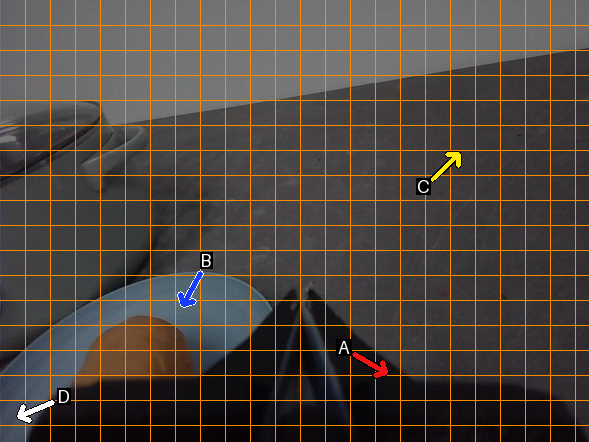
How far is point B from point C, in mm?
312
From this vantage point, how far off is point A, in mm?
83
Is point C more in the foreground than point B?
No.
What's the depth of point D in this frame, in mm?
267
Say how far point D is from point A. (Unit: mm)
288
